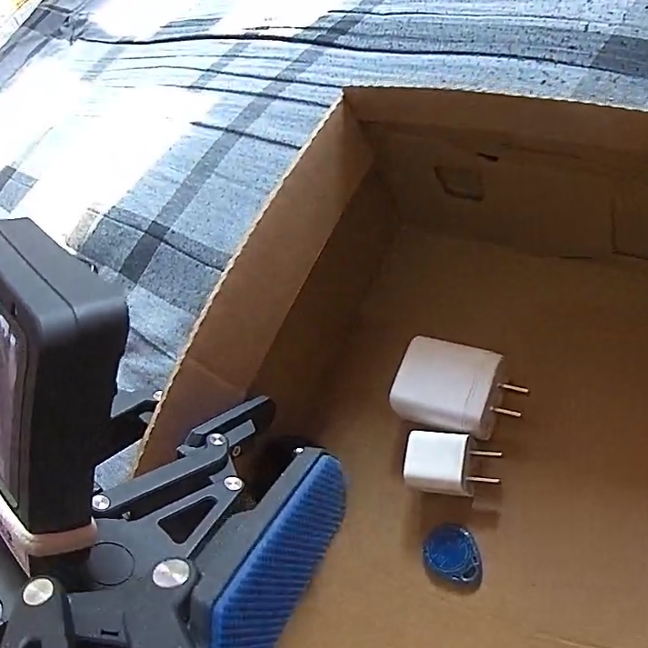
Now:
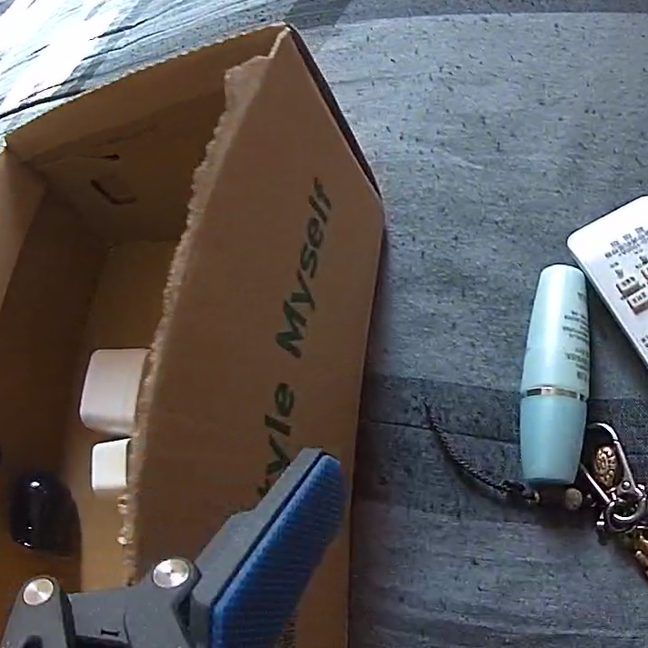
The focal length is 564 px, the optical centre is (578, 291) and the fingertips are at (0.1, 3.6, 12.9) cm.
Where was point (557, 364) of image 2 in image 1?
out of view
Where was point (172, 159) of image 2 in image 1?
[566, 185]
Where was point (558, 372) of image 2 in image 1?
out of view
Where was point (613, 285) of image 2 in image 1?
out of view
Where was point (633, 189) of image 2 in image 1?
out of view
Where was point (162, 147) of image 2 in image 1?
[555, 171]
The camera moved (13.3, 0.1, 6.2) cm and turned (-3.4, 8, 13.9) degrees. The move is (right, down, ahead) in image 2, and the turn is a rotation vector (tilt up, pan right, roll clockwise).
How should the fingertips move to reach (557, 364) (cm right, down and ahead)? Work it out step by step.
Match in image 1: out of view, so can't triangulate
Depth by eye: about 20.9 cm
Right of the camera = (x - centre x) * depth / focal length = (557 - 578) * 20.9 / 564 = -0.8 cm
Down from the camera = (y - centre y) * depth / focal length = (364 - 291) * 20.9 / 564 = 2.7 cm
Offset = (right, down, depth) - fingertips = (-0.8, 2.7, 20.9) - (0.1, 3.6, 12.9) = (-0.9, -0.9, 8.0) cm
Between the fingers? no
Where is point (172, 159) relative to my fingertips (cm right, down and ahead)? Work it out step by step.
Match in image 1: (566, 185)
Lens distortion: too large to triangulate
Depth by eye: about 20.8 cm
Right of the camera: about -19.1 cm
Down from the camera: about -6.2 cm
Offset = (right, down, depth) - fingertips = (-19.1, -6.2, 20.8) - (0.1, 3.6, 12.9) = (-19.2, -9.8, 7.9) cm
Between the fingers? no
